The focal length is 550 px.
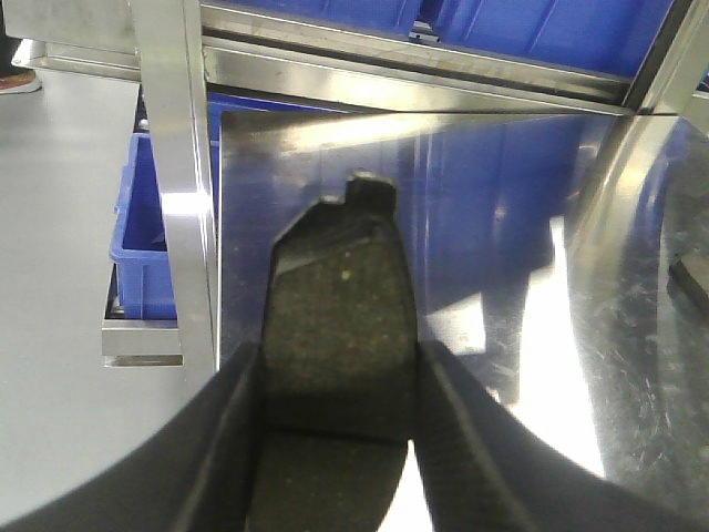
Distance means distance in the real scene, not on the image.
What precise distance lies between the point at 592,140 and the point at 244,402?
26.82 inches

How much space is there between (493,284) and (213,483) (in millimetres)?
406

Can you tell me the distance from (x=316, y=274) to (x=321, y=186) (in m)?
0.433

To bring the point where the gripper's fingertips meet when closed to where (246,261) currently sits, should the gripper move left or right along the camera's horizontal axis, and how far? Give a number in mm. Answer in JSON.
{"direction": "left", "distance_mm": 78}

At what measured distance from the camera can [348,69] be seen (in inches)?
24.98

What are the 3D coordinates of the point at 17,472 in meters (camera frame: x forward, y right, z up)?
(1.024, -0.604, -0.431)

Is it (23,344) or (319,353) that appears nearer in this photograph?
(319,353)

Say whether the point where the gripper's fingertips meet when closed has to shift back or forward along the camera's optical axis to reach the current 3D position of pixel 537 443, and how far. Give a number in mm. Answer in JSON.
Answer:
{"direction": "back", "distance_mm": 40}

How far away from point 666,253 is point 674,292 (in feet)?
0.178

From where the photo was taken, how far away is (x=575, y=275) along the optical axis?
0.471 metres

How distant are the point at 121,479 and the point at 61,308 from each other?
141.4cm

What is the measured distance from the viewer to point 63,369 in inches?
47.02

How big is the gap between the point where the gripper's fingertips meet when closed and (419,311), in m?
0.304

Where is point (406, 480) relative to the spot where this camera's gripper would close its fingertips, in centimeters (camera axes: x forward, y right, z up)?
(20.0, 3.7, -10.9)

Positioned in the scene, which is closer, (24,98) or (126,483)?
(126,483)

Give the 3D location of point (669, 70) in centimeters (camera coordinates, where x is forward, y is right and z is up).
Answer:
(70.8, 42.1, 21.9)

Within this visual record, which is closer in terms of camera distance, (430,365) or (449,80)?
(430,365)

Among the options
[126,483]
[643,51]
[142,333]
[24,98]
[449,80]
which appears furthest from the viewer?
[24,98]

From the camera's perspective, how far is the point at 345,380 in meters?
0.108

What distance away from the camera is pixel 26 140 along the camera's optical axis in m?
1.860

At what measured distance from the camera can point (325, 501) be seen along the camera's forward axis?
4.47 inches

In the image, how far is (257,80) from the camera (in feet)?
2.035

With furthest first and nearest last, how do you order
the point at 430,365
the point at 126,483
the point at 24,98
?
the point at 24,98 → the point at 430,365 → the point at 126,483

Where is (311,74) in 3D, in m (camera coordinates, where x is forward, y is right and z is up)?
(0.628, -0.034, 0.191)

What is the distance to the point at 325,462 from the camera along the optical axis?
4.44 inches

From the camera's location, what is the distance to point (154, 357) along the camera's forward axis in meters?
0.990

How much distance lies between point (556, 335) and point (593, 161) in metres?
0.299
